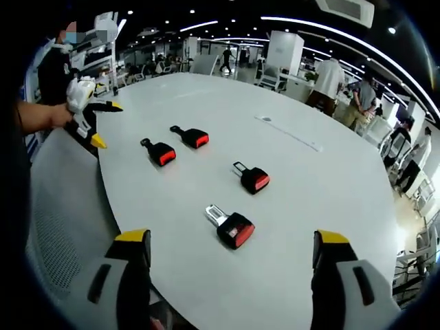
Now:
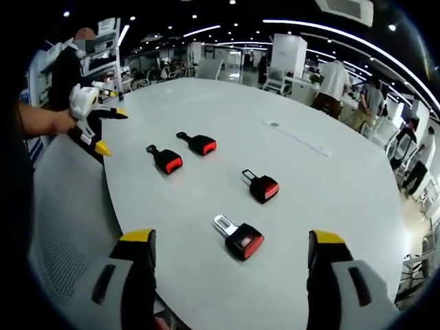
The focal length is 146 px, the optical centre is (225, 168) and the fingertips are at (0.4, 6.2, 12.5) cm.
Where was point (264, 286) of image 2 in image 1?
[255, 275]
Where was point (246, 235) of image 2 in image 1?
[237, 224]
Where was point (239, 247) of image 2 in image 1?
[231, 236]
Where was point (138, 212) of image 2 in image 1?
[133, 205]
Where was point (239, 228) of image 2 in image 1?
[230, 217]
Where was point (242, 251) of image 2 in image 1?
[233, 239]
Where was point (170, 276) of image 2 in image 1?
[165, 267]
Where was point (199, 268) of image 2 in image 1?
[191, 257]
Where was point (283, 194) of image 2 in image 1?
[274, 186]
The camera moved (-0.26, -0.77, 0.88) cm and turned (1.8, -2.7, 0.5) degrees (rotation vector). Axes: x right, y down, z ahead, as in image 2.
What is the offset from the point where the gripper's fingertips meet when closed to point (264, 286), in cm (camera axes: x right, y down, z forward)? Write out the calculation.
In image 1: (255, 275)
Lens distortion: too large to triangulate
Depth by eye ≈ 16.4 cm
Right of the camera ≈ 6.1 cm
Down from the camera ≈ 18.2 cm
From the fingertips = (right, down, depth) − fingertips = (6.1, 18.2, 16.4) − (0.4, 6.2, 12.5) = (5.7, 12.0, 3.9) cm
Would closing now pinch that exact spot? no
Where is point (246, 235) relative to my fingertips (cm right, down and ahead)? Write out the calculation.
In image 1: (237, 224)
Lens distortion: small
Corrected for the turn = (237, 224) rotated by (-1.8, 2.7, -0.5) degrees = (245, 229)
Parallax in y = 229 − 235 = -6 px, too small to triangulate
Depth by eye ≈ 20.3 cm
Right of the camera ≈ 3.2 cm
Down from the camera ≈ 10.2 cm
From the fingertips = (right, down, depth) − fingertips = (3.2, 10.2, 20.3) − (0.4, 6.2, 12.5) = (2.8, 4.0, 7.8) cm
Would closing now pinch that exact spot? no
